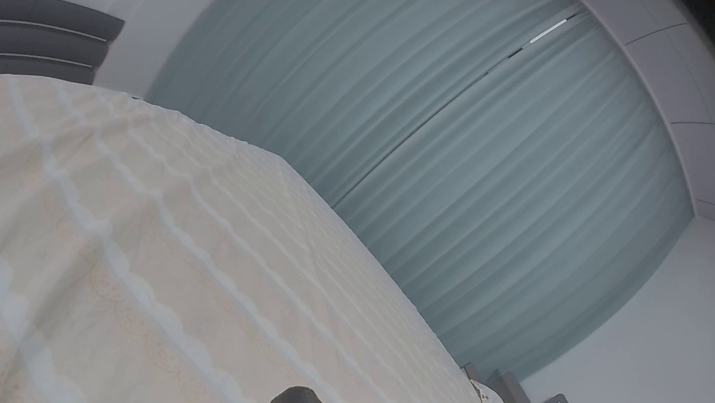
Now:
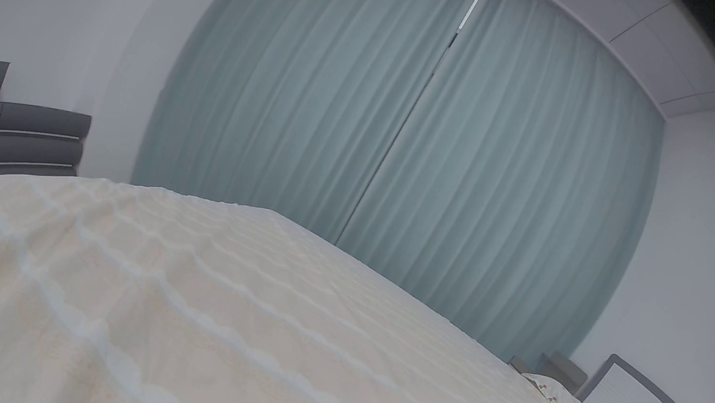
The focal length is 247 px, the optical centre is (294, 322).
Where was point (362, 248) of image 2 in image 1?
[359, 217]
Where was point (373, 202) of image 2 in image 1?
[383, 177]
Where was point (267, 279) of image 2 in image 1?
[250, 220]
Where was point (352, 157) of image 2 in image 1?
[376, 128]
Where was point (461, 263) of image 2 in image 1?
[447, 260]
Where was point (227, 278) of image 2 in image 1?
[214, 210]
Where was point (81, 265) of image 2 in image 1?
[94, 174]
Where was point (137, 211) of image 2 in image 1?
[149, 132]
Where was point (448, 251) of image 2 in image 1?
[439, 246]
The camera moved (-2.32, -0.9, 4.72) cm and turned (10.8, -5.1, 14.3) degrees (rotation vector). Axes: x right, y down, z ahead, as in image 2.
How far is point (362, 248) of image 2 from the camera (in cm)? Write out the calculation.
In image 1: (359, 217)
Lens distortion: small
Without the rotation = (359, 217) rotated by (-10.8, 5.1, -14.3) degrees = (356, 252)
Parallax in x = 356 - 362 = -6 px, too small to triangulate
Depth by eye ≈ 136.2 cm
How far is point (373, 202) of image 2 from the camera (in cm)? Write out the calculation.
In image 1: (383, 177)
Lens distortion: too large to triangulate
Depth by eye ≈ 126.5 cm
